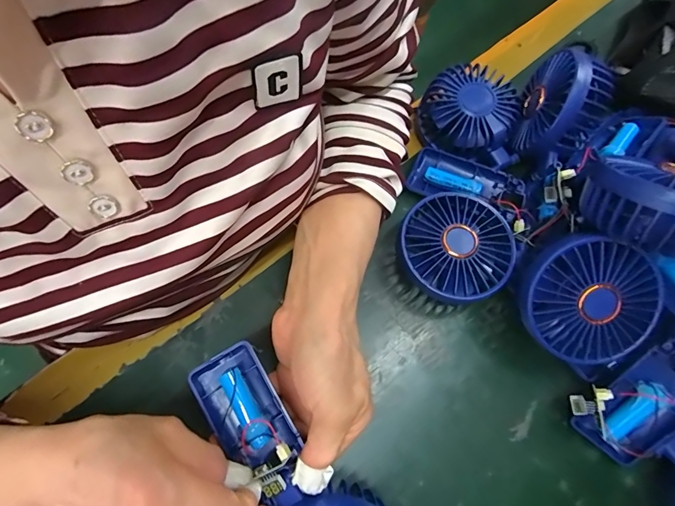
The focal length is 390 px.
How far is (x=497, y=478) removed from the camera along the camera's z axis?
0.910 ft

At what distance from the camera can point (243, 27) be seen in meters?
0.147

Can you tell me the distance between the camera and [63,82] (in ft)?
0.456

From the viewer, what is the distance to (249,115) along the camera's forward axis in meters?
0.184

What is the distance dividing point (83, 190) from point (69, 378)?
7.28 inches

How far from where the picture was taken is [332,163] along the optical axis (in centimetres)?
27.2

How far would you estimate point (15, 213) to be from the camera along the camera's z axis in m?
0.158

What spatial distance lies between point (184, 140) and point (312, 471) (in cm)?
18.4

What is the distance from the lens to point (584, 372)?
29.2 cm

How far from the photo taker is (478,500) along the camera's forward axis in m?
0.271

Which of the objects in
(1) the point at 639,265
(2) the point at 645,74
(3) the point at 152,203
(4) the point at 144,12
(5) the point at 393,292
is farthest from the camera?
(2) the point at 645,74

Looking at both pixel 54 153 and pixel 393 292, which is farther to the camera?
pixel 393 292

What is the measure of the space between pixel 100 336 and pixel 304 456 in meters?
0.169

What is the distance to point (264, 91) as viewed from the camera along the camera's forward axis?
176mm

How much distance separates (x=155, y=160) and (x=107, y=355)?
0.639ft

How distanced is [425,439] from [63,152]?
28.2cm

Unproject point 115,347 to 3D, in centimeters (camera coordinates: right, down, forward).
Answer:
(-17.0, 7.3, 29.1)

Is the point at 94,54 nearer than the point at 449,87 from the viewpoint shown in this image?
Yes

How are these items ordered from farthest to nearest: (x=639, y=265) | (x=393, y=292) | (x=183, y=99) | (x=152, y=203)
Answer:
(x=393, y=292)
(x=639, y=265)
(x=152, y=203)
(x=183, y=99)

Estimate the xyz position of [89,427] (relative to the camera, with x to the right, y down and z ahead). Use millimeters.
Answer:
(-131, 92, 200)

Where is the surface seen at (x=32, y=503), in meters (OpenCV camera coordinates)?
(-0.150, 0.123, 0.185)

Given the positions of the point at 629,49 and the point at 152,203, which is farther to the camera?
the point at 629,49

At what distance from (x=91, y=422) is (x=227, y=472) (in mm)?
78
